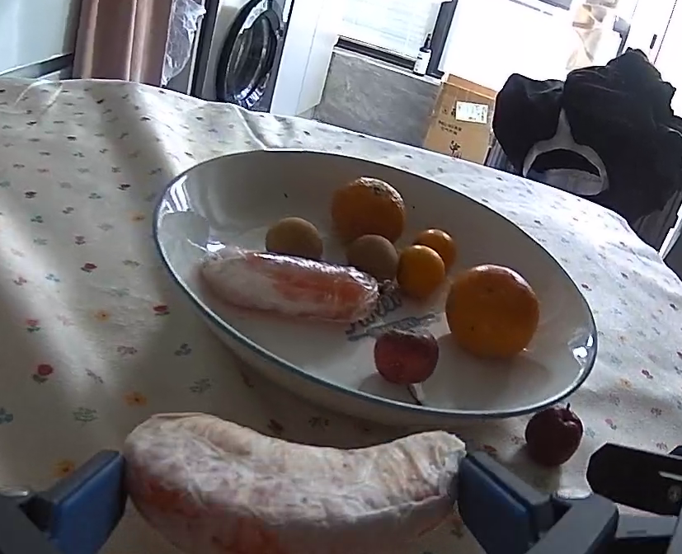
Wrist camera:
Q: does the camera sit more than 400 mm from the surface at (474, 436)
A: no
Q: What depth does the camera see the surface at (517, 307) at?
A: The camera sees the surface at (517, 307) at a depth of 263 mm.
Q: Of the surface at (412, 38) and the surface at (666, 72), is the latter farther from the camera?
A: no
